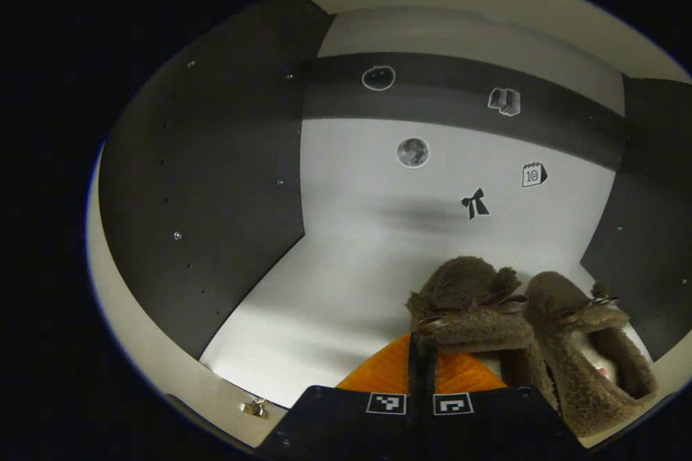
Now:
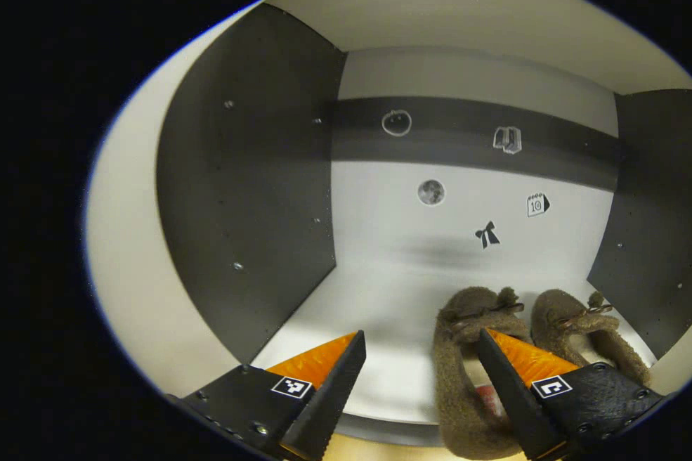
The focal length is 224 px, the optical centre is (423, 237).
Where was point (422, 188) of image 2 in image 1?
[403, 147]
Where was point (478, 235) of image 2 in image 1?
[465, 203]
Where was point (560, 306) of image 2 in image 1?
[560, 294]
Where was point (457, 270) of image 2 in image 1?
[439, 241]
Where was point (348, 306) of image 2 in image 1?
[314, 282]
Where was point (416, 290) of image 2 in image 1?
[391, 264]
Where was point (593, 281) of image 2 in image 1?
[587, 265]
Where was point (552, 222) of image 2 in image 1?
[548, 195]
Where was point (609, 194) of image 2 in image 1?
[611, 173]
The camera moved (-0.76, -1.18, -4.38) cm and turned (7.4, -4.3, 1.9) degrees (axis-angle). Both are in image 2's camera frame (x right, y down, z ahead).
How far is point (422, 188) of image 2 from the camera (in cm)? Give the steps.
Match in image 1: (403, 147)
Lens distortion: too large to triangulate
Depth ~ 33.8 cm
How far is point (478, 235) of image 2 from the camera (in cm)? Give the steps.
Match in image 1: (465, 203)
Lens distortion: small
Corrected for the turn = (465, 203) rotated by (-7.4, 4.3, -1.9) degrees = (481, 230)
Disparity in y = 230 - 235 = -5 px, too small to triangulate
Depth ~ 36.4 cm
